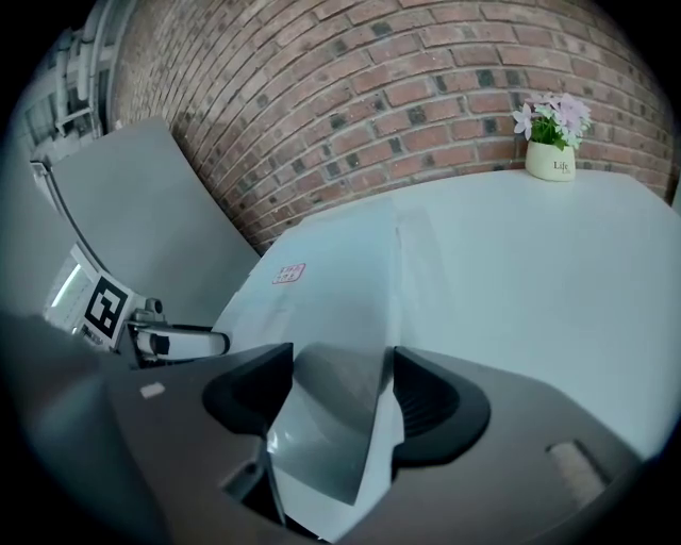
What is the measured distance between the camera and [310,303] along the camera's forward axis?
0.396 ft

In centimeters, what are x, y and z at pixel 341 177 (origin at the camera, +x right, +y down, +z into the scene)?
(-0.6, -27.3, 43.8)

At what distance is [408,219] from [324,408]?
0.31 m

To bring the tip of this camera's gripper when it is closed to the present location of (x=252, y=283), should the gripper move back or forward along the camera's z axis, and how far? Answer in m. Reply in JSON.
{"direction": "forward", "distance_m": 0.071}

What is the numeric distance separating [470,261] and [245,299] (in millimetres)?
270

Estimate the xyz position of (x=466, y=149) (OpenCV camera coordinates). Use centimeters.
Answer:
(30.1, -29.3, 28.0)

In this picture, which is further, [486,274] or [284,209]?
[284,209]

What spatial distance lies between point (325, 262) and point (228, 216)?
2.766 ft

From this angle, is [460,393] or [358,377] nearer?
[460,393]

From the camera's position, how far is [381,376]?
2.93 inches

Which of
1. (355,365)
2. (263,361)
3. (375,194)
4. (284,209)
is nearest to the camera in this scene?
(263,361)

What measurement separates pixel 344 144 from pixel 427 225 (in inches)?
12.40

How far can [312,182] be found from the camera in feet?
1.55

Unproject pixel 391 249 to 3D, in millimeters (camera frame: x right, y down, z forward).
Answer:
(38, -16, 125)

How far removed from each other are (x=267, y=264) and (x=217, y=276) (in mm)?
547

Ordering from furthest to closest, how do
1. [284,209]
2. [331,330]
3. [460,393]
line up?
1. [284,209]
2. [331,330]
3. [460,393]

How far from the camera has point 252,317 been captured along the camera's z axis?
5.37 inches

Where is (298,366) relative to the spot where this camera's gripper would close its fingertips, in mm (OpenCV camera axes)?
(-23, 11, -11)

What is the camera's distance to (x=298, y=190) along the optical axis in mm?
505

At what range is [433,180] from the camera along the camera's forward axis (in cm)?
36.6

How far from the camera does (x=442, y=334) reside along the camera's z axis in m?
0.13

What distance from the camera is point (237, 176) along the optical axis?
1.687 ft

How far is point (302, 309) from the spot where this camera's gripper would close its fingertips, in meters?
0.04

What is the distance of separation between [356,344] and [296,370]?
0.04m

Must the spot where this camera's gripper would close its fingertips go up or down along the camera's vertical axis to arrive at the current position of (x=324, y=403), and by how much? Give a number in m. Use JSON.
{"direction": "down", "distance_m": 0.022}

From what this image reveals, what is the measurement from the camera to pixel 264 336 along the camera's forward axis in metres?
0.12

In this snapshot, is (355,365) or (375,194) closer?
(355,365)
